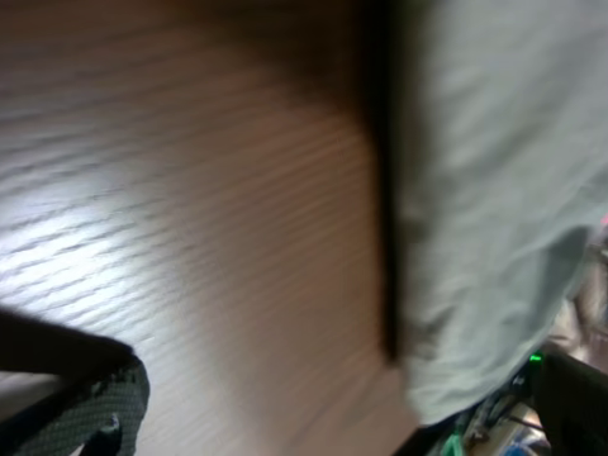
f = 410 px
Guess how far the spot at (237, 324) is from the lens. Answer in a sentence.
From where the picture was taken, the spot at (237, 324) is about 11.9 cm away.
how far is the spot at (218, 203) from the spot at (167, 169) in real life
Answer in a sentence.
The actual distance between the spot at (167, 169) and the spot at (218, 203) is close to 1.5 cm.
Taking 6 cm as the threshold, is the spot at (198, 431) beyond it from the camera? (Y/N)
Y
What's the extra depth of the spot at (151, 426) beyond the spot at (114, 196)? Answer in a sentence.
From the viewpoint, the spot at (151, 426) is farther than the spot at (114, 196) by approximately 3.8 cm.
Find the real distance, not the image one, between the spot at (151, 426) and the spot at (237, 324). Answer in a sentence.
The real-world distance between the spot at (151, 426) and the spot at (237, 324) is approximately 3.5 cm.
